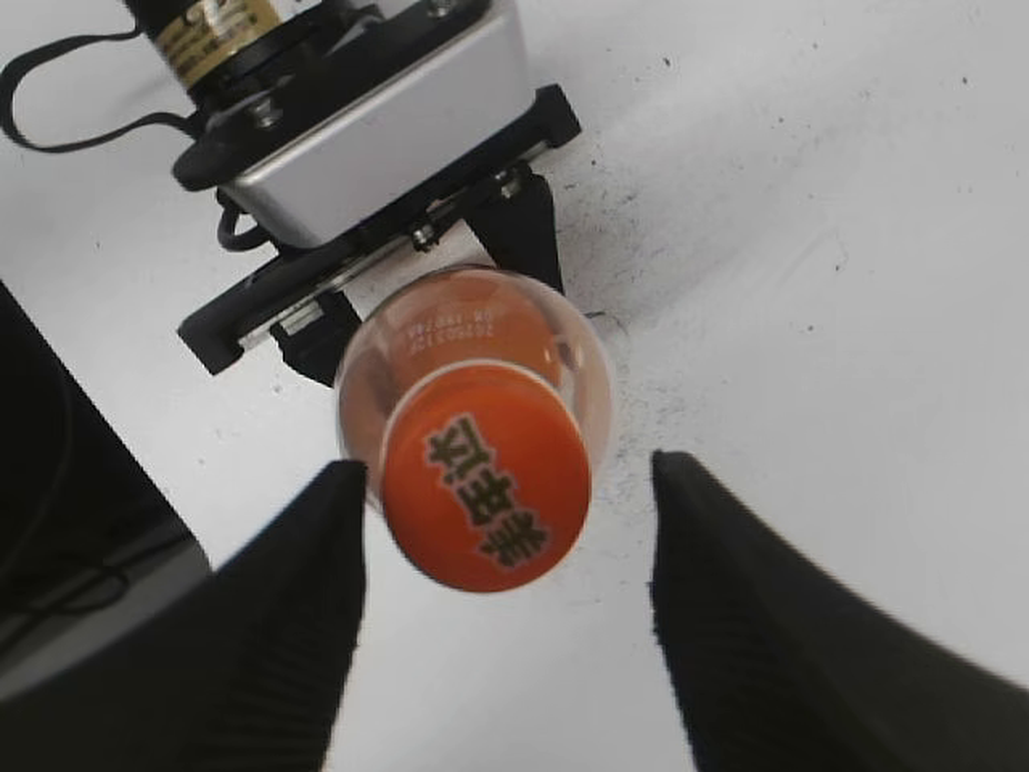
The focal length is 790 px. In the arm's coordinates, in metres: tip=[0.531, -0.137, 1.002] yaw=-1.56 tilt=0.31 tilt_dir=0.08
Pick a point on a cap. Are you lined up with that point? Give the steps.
Cap: pixel (484, 488)
Going straight down, the gripper lands at: (511, 522)
Error right in the picture ≈ -0.003 m
Error up in the picture ≈ 0.010 m
Picture right, in the arm's axes = (cos(yaw), sin(yaw)) = (cos(-1.56), sin(-1.56)) = (0.011, -1.000)
Picture up, in the arm's axes = (-sin(yaw), cos(yaw)) = (1.000, 0.011)
Move = error right * picture right + error up * picture up = -0.003 * (0.011, -1.000) + 0.010 * (1.000, 0.011) = (0.010, 0.003) m
Target = tip + move = (0.531, -0.137) + (0.010, 0.003) = (0.541, -0.134) m
Length of the move = sqrt(0.010^2 + 0.003^2) = 0.010 m
Lined up (within 0.02 m)? 0.010 < 0.02, so yes
